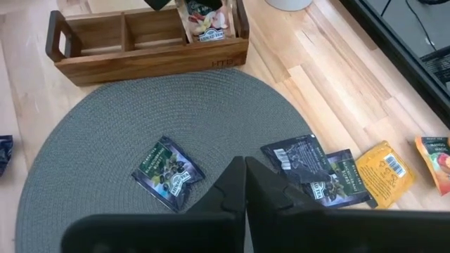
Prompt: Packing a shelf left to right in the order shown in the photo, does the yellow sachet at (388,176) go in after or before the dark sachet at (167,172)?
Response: After.

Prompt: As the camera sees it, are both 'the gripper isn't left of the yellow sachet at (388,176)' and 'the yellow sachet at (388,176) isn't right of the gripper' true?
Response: No.

